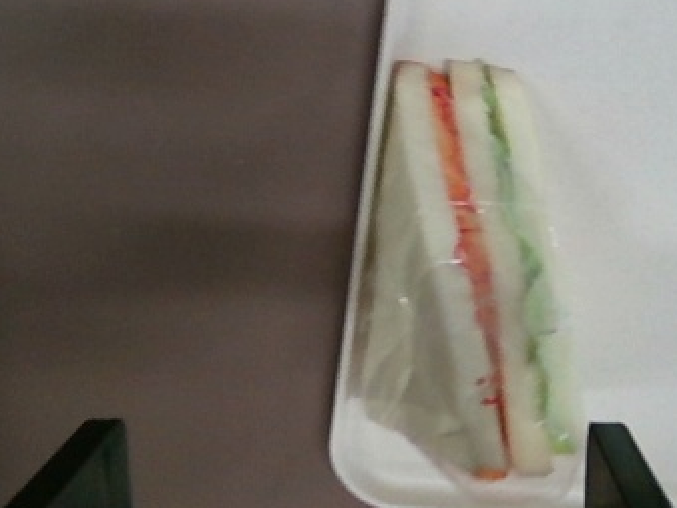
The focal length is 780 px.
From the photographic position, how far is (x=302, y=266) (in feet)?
1.077

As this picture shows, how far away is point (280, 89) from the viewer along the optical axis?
0.986 ft

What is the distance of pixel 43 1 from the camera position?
0.293 metres

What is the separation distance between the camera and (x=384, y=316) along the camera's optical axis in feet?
1.034

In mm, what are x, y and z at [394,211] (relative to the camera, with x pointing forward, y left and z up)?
(298, -22, 17)

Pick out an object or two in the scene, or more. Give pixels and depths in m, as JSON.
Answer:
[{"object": "sandwich", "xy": [477, 272], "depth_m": 0.255}]

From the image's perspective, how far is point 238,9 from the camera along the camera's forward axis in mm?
290

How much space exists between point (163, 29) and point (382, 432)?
19.2 centimetres

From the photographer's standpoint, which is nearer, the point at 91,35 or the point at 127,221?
the point at 91,35

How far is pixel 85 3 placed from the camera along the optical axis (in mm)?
292

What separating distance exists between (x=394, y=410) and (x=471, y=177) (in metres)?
0.104

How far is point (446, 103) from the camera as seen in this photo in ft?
0.938

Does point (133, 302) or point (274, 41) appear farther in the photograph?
point (133, 302)

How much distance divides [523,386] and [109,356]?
0.188 metres

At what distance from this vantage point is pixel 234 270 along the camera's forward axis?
33.0 cm

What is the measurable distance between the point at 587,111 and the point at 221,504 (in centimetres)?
24.0

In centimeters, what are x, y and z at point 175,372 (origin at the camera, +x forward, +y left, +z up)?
(35.0, 6.9, -5.0)

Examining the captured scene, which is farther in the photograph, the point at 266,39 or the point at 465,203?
the point at 266,39
